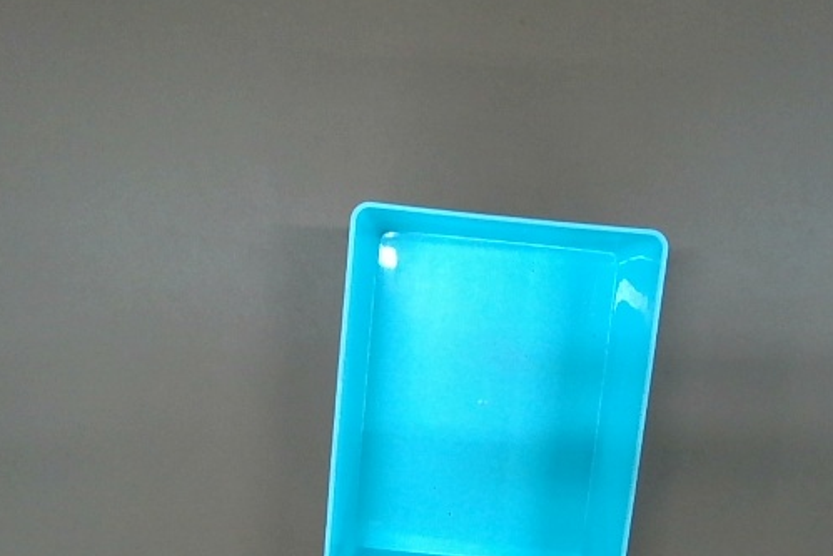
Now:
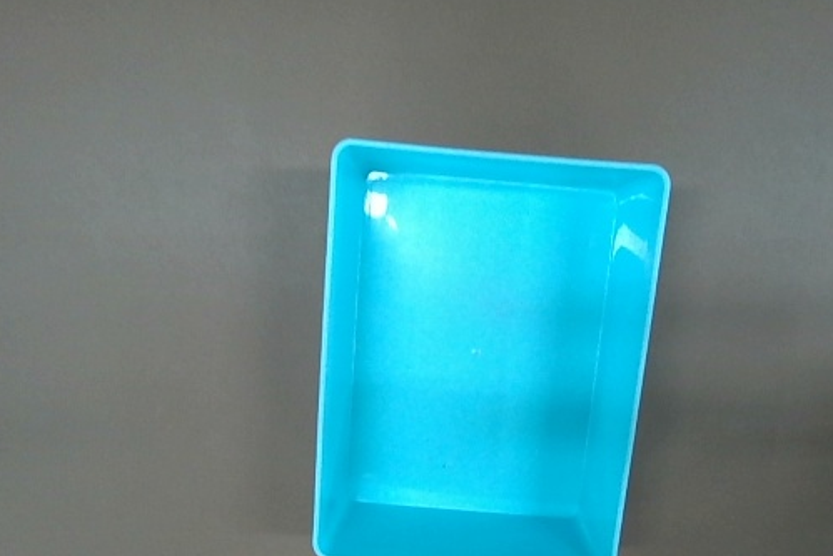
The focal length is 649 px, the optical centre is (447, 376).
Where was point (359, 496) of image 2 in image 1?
[367, 542]
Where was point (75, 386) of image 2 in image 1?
[95, 430]
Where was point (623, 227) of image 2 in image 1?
[624, 283]
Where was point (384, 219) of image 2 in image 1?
[397, 275]
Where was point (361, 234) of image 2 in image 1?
[375, 289]
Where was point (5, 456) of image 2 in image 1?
[23, 497]
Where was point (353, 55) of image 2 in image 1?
[371, 124]
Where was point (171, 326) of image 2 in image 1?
[190, 373]
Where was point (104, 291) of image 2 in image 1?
[127, 339]
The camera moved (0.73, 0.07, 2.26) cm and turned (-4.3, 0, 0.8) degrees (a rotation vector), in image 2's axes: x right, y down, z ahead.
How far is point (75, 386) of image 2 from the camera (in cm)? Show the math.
In image 1: (95, 430)
Lens distortion: small
Without the rotation = (95, 430) rotated by (4.3, 0, -0.8) degrees = (97, 386)
Disparity in x = 97 - 75 = 22 px
Pixels from centre = 97 - 447 = -350 px
Depth = (focal length * move right - pixels from centre * move ahead) / disparity = (649 * 0.73 - (-350) * 2.26) / 22 = (473.77 - (-791)) / 22 = 1264.77 / 22 = 57.5 cm
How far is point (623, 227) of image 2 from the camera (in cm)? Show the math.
In image 1: (624, 283)
Lens distortion: small
Without the rotation = (624, 283) rotated by (4.3, 0, -0.8) degrees = (625, 230)
Disparity in y = 230 - 227 = 3 px, too small to triangulate
Depth by eye ~ 54.3 cm
